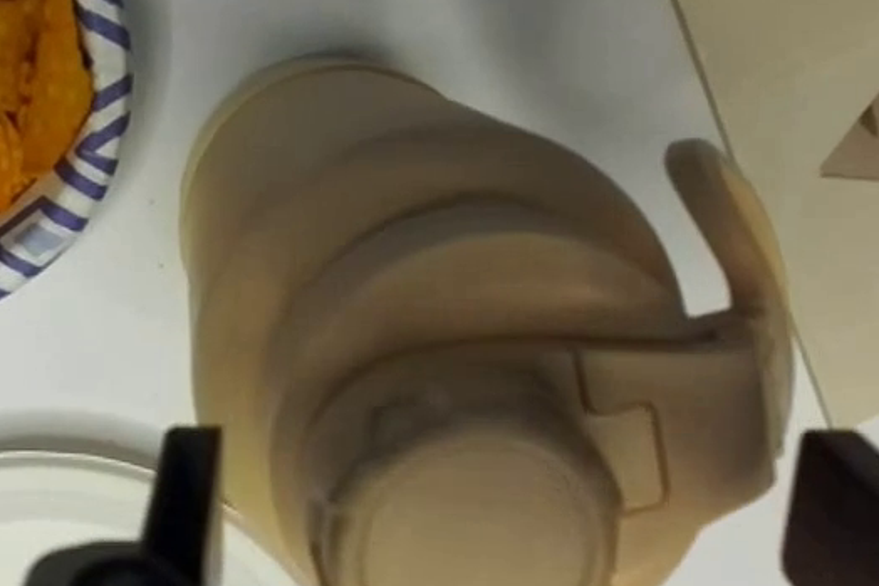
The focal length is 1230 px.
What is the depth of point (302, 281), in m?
0.197
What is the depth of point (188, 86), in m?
0.392
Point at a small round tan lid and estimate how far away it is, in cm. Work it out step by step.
Position in the image: (462, 529)
Edges: (312, 523), (613, 550)
Apparent size = sqrt((613 - 312)^2 + (550 - 523)^2) = 302 px
Real size: about 3.9 cm
Distance from the camera = focal length * real size / apparent size = 1230 * 3.9 / 302 = 15.9 cm
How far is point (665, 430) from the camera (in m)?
0.173
